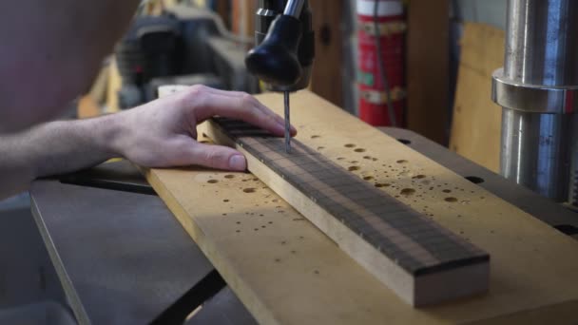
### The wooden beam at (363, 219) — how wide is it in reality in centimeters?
6.2

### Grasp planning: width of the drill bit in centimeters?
0.5

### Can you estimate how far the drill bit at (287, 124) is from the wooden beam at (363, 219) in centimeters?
19.8

